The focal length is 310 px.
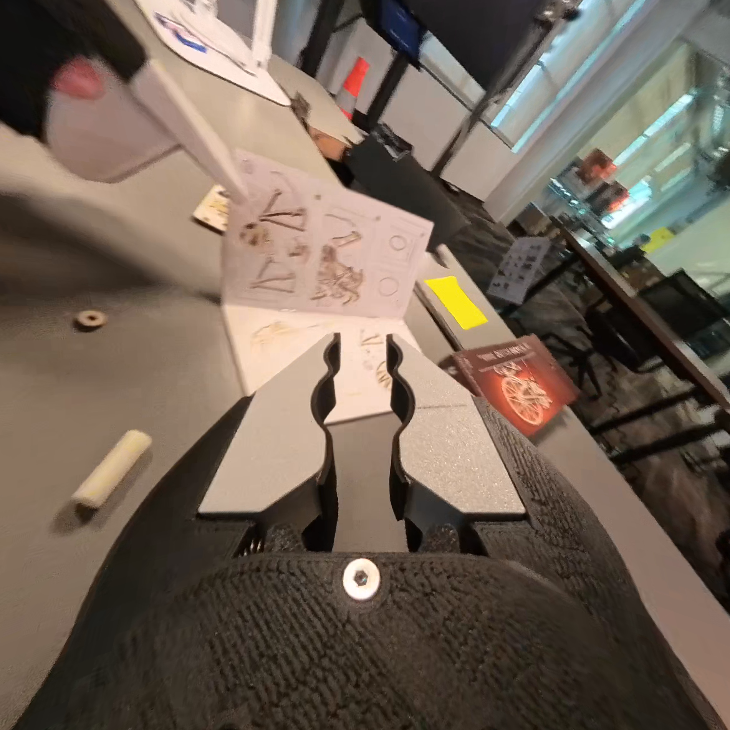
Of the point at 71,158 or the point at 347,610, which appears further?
the point at 71,158

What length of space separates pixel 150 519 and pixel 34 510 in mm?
79

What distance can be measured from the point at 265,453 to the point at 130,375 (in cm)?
10.6

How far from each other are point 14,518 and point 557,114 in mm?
5801

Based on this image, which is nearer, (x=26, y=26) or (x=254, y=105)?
(x=26, y=26)

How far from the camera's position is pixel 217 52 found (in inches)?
16.56

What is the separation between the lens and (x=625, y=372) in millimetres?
3888

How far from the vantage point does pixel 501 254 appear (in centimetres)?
377.4

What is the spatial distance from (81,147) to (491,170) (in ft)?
17.847

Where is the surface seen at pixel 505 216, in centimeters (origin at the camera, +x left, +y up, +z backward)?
(-221.6, 233.1, -485.6)

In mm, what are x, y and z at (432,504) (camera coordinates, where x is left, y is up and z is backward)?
(-15, -30, -67)

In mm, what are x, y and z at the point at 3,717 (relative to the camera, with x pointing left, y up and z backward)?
(93, -91, -80)

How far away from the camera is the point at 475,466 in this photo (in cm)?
7.3

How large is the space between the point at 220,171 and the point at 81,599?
7.24 inches

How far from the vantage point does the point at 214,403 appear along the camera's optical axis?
15.5 centimetres

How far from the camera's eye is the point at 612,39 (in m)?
3.509

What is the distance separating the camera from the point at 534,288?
2289 millimetres

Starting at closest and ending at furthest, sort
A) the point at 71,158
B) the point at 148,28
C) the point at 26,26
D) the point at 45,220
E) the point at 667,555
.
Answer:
1. the point at 26,26
2. the point at 71,158
3. the point at 45,220
4. the point at 667,555
5. the point at 148,28

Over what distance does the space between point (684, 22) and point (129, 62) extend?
576.3cm

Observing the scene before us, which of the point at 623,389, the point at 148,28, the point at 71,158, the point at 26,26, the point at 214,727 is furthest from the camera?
the point at 623,389

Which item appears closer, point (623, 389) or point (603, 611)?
point (603, 611)

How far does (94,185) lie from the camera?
191 millimetres

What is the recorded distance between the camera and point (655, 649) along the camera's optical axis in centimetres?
4.6
